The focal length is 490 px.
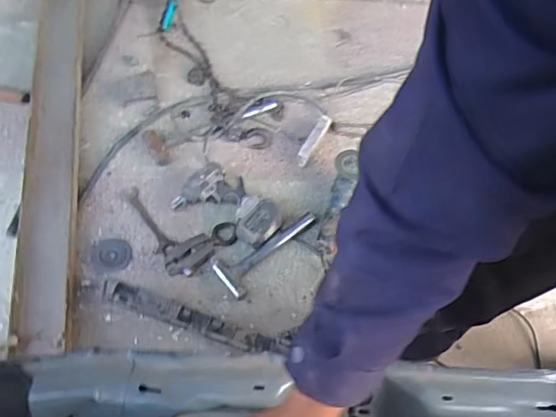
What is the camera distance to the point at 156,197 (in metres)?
1.329

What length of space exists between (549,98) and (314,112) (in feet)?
4.314

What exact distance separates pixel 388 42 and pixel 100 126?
0.972 m

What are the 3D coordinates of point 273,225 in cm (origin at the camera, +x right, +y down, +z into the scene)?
(-1.0, 4.3, 126.5)

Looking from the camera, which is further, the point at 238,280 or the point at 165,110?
the point at 165,110

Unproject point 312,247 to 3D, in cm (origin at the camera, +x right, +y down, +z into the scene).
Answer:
(8.8, 10.0, 126.9)

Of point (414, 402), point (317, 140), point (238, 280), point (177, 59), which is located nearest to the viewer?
point (414, 402)

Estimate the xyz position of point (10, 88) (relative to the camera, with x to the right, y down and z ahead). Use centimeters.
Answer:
(-81.1, -36.5, 150.0)

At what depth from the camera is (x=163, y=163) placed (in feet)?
4.575

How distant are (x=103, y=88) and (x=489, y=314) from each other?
4.054ft

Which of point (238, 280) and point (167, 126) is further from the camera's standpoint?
point (167, 126)

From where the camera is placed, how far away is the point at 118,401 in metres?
0.625

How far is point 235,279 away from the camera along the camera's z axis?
1202 millimetres

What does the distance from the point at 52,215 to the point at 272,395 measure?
0.840 meters

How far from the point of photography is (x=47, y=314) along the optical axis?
1118 mm

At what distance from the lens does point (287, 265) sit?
1.246 m

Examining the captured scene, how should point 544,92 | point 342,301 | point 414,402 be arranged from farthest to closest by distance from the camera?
point 414,402 > point 342,301 > point 544,92

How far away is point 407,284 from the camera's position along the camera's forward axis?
380mm

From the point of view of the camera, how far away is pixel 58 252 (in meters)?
1.197

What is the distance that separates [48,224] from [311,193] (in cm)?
67.7

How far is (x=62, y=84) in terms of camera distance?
1513 mm

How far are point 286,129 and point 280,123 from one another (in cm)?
2.9

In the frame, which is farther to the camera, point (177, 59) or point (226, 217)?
point (177, 59)
